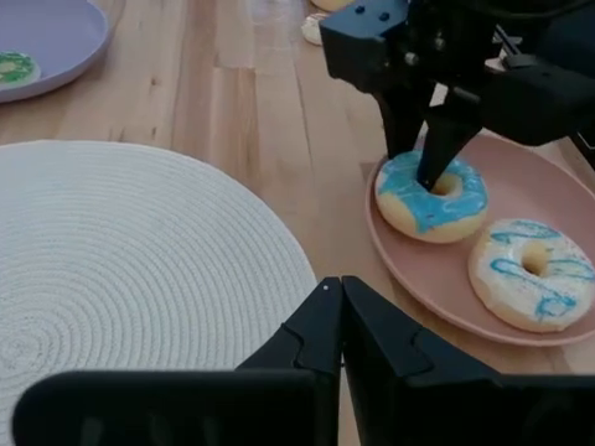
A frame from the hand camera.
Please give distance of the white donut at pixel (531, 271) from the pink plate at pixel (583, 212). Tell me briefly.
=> That's roughly 87mm.
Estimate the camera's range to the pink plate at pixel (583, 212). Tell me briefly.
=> Its depth is about 313mm.
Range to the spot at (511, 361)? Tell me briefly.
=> It's 256mm away.
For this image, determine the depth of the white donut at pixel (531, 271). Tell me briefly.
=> 274mm.
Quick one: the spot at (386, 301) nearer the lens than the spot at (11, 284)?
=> Yes
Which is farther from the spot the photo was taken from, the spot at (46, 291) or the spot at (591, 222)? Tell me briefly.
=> The spot at (591, 222) is more distant.
